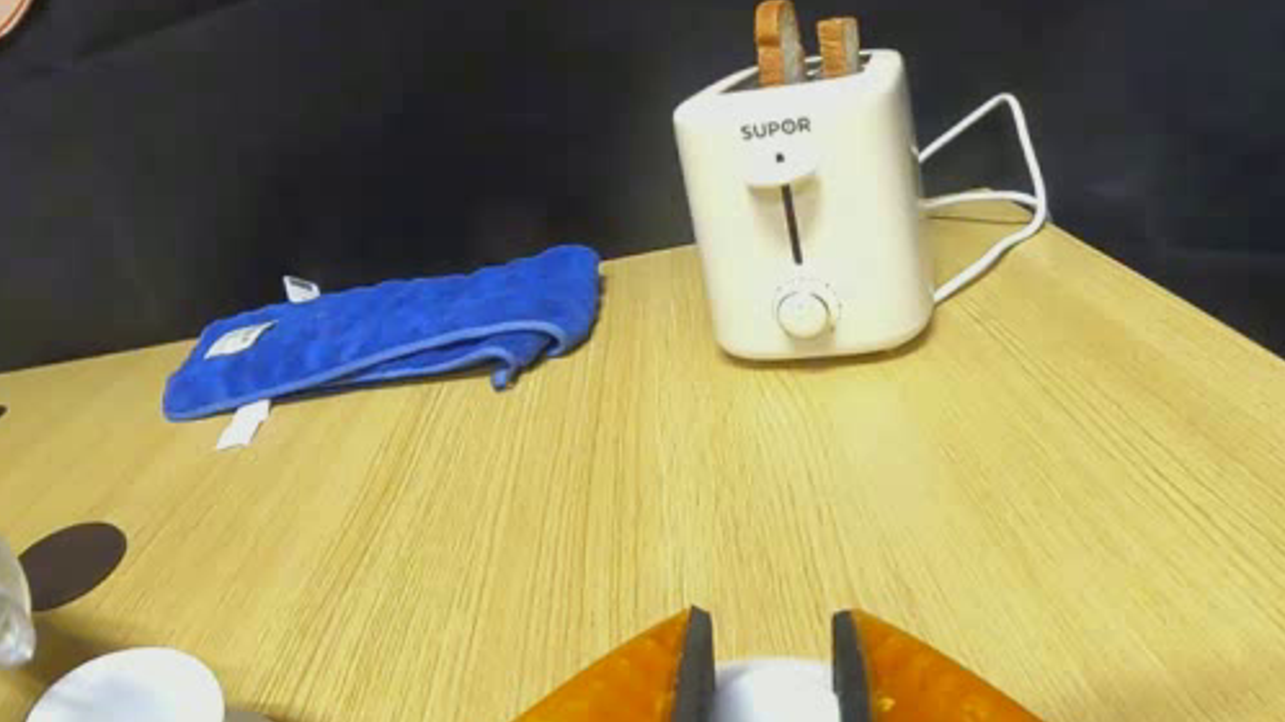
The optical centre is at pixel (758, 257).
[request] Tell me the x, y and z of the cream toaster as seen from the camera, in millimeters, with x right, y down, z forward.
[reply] (24, -33, 413)
